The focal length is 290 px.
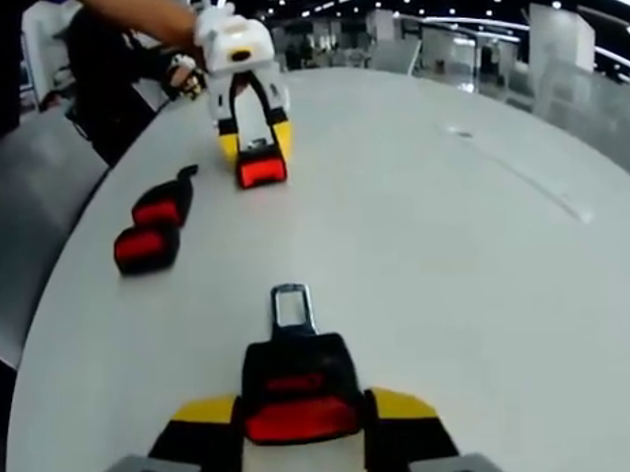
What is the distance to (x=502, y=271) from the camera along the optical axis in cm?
17.9

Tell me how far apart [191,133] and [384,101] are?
0.440 meters

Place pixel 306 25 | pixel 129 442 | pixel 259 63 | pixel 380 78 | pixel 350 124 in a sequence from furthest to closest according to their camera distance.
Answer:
pixel 306 25 > pixel 380 78 > pixel 350 124 > pixel 259 63 > pixel 129 442

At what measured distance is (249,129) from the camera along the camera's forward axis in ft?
1.589

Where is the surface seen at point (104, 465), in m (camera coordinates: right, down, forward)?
(-0.109, 0.116, 0.081)

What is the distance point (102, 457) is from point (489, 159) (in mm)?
496

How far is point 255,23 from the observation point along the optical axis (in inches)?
9.52

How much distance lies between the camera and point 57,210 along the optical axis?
28.6cm

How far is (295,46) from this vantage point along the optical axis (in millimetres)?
5067

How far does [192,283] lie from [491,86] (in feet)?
18.876

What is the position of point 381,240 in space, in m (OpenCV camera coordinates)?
(0.050, 0.002, 0.213)

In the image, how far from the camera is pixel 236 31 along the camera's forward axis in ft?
0.767

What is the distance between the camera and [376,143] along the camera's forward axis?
0.380 m

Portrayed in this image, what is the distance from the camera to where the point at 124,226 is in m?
0.262

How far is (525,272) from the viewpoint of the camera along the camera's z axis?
17.6cm

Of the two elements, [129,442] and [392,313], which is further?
[392,313]

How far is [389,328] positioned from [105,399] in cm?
17.3

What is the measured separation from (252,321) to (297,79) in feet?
3.799

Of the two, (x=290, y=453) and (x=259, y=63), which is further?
(x=259, y=63)

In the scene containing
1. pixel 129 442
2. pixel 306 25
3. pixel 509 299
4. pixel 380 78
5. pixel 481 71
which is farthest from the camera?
pixel 306 25

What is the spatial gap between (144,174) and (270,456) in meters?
0.416

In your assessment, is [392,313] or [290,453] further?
[392,313]

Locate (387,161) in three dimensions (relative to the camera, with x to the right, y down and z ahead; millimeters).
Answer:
(86, -90, 329)
